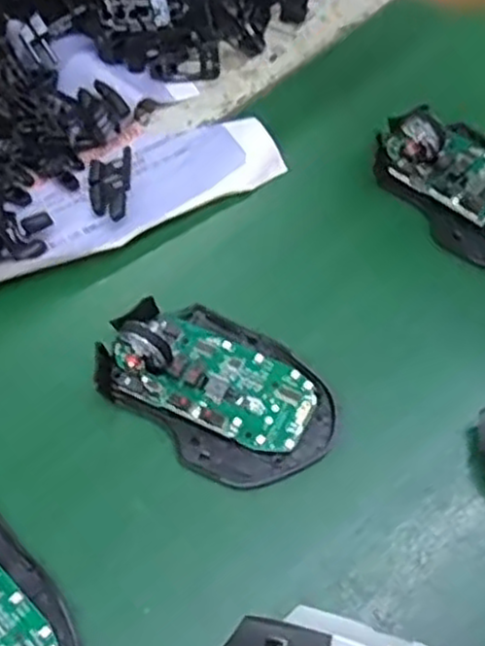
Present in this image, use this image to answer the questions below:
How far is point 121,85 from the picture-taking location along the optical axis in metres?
0.428

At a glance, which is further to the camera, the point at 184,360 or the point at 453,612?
the point at 184,360

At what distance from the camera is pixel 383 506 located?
323 mm

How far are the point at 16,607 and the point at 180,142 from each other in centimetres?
26.5

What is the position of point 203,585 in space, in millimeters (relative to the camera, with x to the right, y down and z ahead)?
(-17, 113, 308)

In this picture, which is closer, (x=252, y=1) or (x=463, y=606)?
(x=463, y=606)

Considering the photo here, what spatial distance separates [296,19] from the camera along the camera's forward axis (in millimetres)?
474

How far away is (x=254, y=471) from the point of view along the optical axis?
328mm

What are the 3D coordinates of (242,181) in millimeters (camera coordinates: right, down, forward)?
(0, -76, 410)

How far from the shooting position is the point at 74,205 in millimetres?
406

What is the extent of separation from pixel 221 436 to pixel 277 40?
0.874 ft

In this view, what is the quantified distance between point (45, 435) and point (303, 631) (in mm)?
159

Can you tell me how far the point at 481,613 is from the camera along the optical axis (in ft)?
0.988

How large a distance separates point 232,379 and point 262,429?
29mm

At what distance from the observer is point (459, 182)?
40.6cm

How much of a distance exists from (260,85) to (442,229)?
0.467ft

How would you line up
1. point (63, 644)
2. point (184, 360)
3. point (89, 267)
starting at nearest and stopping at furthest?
point (63, 644)
point (184, 360)
point (89, 267)

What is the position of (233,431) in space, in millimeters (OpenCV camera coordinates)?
(-4, 51, 334)

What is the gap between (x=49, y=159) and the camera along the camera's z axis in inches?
16.32

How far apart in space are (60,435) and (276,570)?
125 millimetres

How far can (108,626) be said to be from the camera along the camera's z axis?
29.6cm

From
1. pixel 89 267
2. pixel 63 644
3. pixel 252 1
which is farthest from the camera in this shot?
pixel 252 1
